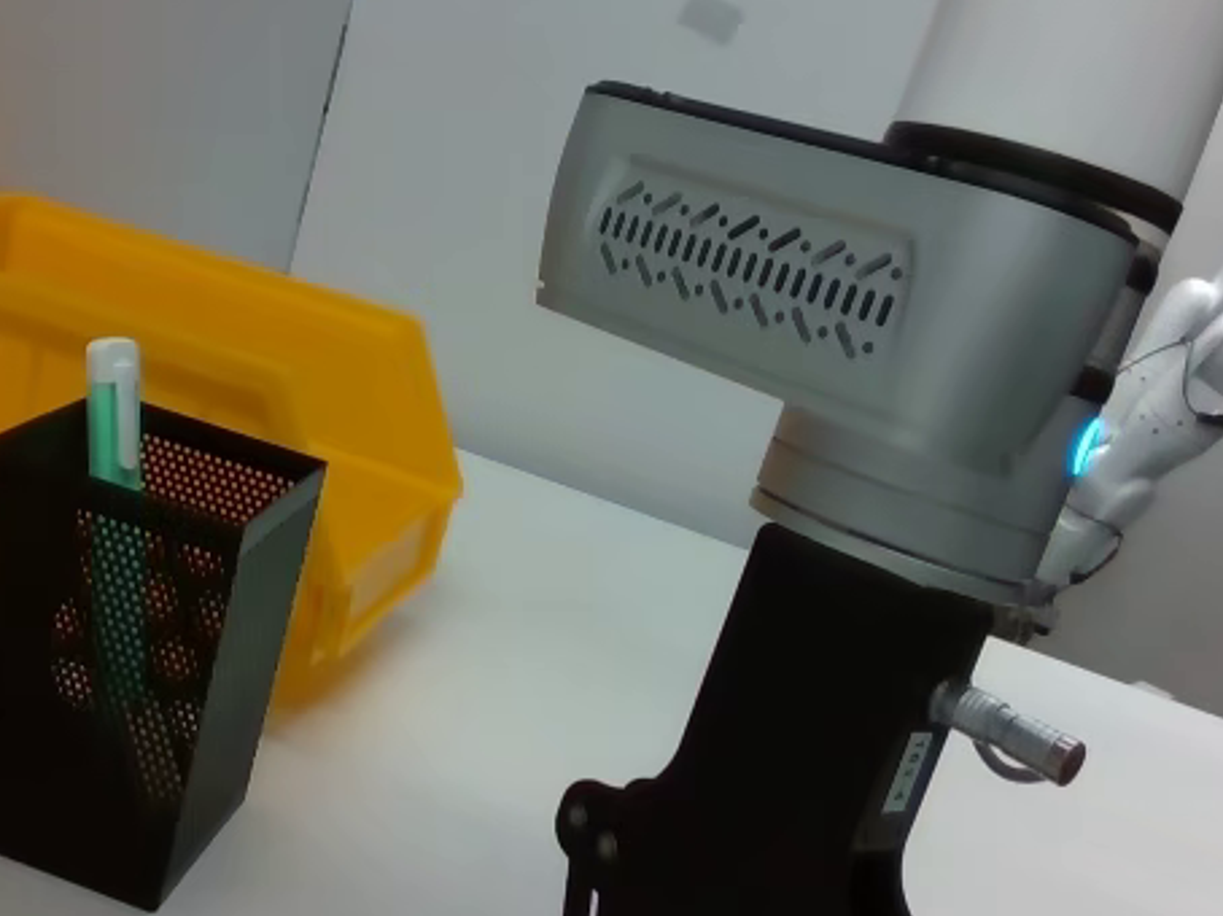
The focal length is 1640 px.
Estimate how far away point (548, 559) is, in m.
0.784
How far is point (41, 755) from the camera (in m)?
0.427
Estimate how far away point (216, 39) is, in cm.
80.7
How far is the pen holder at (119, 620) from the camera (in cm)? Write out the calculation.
Real span ≈ 13.1 cm
Opposite edges: (56, 874), (166, 413)
Span in the image = √((166 - 56)² + (874 - 413)²) = 474 px
Distance from the camera = focal length × real span / span in the image = 1640 × 13.1 / 474 = 45.3 cm
